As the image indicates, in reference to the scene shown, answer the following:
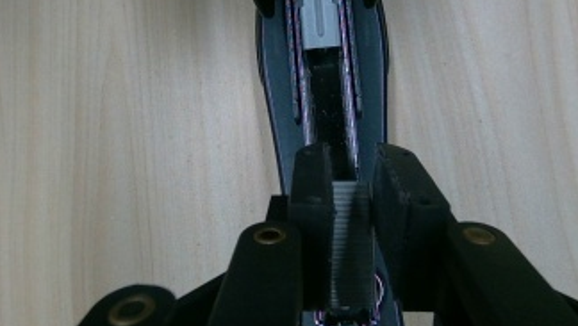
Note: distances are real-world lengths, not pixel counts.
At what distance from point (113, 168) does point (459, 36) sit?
0.526 feet

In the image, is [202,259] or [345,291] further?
[202,259]

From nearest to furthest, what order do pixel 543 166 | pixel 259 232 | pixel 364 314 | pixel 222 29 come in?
pixel 259 232 → pixel 364 314 → pixel 543 166 → pixel 222 29

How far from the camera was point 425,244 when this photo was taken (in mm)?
75

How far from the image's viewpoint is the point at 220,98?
6.72 inches

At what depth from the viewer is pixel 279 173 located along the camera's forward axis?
6.09 inches

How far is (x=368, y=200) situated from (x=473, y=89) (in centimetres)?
8.8

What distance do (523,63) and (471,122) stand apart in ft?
0.112

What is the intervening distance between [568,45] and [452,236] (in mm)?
138

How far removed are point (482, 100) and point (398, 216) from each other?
0.106 m

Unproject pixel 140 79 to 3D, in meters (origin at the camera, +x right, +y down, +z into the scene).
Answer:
(-0.066, -0.037, 0.176)

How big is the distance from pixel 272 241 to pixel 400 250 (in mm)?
26

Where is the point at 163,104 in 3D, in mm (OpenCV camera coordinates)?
(-55, -26, 174)

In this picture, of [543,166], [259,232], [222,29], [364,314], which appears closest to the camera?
[259,232]

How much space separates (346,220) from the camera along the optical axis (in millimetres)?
102

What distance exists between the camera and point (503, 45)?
0.517ft

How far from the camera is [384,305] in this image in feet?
0.459

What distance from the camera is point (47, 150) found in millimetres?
178

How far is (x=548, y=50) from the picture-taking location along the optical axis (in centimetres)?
15.5

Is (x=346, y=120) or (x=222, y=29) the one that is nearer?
(x=346, y=120)

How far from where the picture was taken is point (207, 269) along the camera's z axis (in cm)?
16.5

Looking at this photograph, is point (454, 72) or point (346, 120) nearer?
point (346, 120)

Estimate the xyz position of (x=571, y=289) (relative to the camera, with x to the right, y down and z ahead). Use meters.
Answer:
(0.112, 0.050, 0.147)
